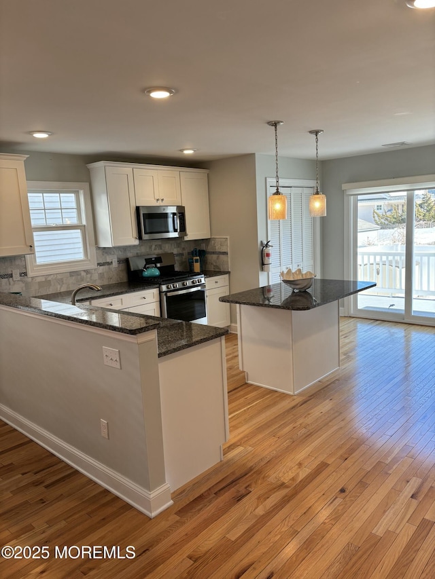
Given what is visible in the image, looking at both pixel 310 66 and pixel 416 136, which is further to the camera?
pixel 416 136

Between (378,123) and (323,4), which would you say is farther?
(378,123)

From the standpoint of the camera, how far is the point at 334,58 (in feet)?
7.31

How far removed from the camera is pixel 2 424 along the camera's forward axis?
3.54m

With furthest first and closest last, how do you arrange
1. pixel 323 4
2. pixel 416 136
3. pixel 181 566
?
1. pixel 416 136
2. pixel 181 566
3. pixel 323 4

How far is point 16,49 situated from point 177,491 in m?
2.47

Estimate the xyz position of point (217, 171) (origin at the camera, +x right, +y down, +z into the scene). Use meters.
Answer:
(0.00, -1.63, 5.87)

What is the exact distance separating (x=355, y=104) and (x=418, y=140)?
233 cm

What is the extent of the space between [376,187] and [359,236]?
79cm

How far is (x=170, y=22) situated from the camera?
1.75 metres

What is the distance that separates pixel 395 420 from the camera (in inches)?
130

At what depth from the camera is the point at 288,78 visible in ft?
8.29

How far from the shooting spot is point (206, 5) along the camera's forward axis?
1.62 metres

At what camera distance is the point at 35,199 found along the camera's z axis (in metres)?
4.62

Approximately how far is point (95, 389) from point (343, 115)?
9.48 feet

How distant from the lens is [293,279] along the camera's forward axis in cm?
395

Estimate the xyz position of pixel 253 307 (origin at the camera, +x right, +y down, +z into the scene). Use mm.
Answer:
(338, 165, 3959)

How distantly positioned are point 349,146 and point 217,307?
2652 mm

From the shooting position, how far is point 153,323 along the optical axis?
2207 millimetres

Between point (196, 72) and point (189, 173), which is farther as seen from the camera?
point (189, 173)

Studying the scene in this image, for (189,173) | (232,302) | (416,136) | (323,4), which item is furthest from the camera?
(189,173)

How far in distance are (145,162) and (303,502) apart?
456 centimetres

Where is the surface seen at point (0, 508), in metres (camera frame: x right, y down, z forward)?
(-1.26, 1.27, 2.46)
